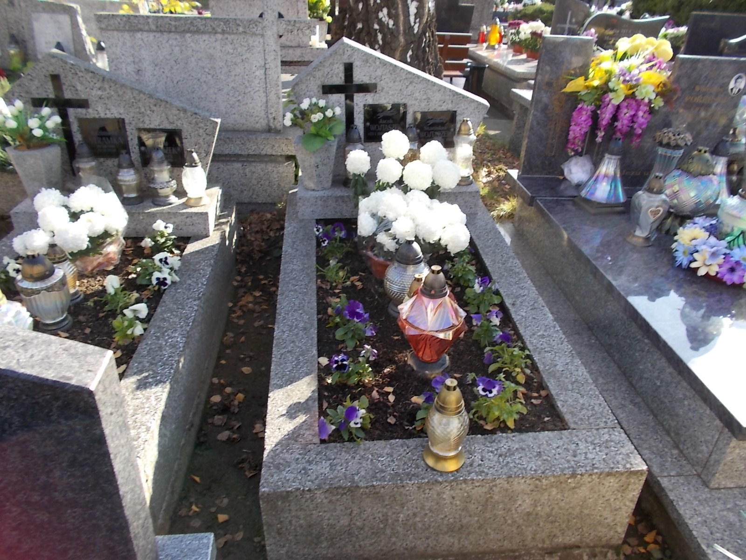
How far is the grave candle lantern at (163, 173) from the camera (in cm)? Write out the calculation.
Opposite edges: (156, 147), (167, 205)
Actual span ≈ 26.6 cm
Span in the image = √((167 - 156)² + (205 - 147)²) = 59 px
Focal length ≈ 560 px
Depth = focal length × actual span / span in the image = 560 × 26.6 / 59 = 252.5 cm
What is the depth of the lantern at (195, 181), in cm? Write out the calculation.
Opposite edges: (191, 150), (196, 206)
Actual span ≈ 24.6 cm
Span in the image = √((196 - 191)² + (206 - 150)²) = 56 px
Depth = focal length × actual span / span in the image = 560 × 24.6 / 56 = 246.0 cm
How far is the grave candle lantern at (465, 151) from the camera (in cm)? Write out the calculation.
Opposite edges: (467, 117), (460, 185)
Actual span ≈ 31.3 cm
Span in the image = √((467 - 460)² + (185 - 117)²) = 68 px
Depth = focal length × actual span / span in the image = 560 × 31.3 / 68 = 257.8 cm
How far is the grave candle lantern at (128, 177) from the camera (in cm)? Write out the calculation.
Opposite edges: (124, 150), (131, 205)
Actual span ≈ 23.7 cm
Span in the image = √((131 - 124)² + (205 - 150)²) = 55 px
Depth = focal length × actual span / span in the image = 560 × 23.7 / 55 = 241.3 cm
